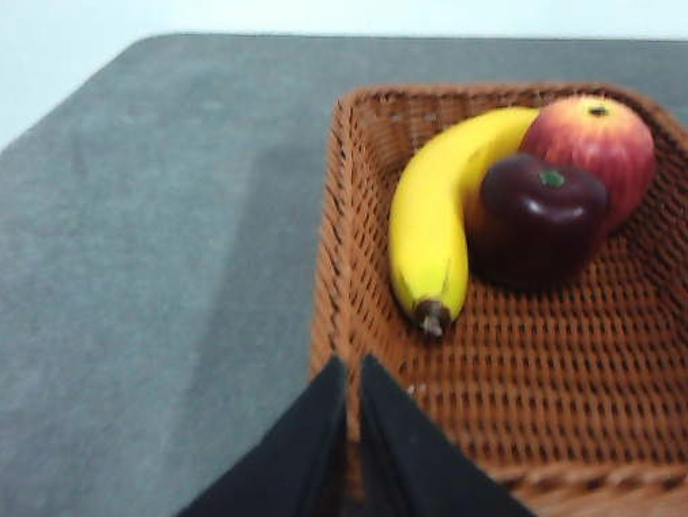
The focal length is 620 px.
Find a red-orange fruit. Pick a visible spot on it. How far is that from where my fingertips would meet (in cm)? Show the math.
Where the fingertips would meet: pixel (358, 374), depth: about 12.3 cm
Red-orange fruit: pixel (596, 143), depth: about 30.3 cm
Ahead = object depth - fingertip depth = 30.3 - 12.3 = 18.0 cm
Right of the fingertips: about 11.8 cm
Down from the fingertips: about -7.0 cm
Straight-line distance = sqrt(ahead^2 + right^2 + down^2) = sqrt(18.0^2 + 11.8^2 + (-7.0)^2) = 22.6 cm
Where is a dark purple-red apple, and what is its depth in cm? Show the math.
Pixel: (537, 218)
Opposite edges: (518, 289), (554, 166)
Size in pixels = sqrt((554 - 518)^2 + (289 - 166)^2) = 128 px
True size: about 5.9 cm
Distance = focal length * true size / size in pixels = 620 * 5.9 / 128 = 28.6 cm
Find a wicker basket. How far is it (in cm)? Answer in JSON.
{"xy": [589, 431], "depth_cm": 23.7}
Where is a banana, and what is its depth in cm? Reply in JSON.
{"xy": [432, 218], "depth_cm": 28.6}
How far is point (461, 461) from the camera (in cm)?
8.3
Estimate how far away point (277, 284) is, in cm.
32.4
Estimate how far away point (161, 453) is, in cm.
23.8
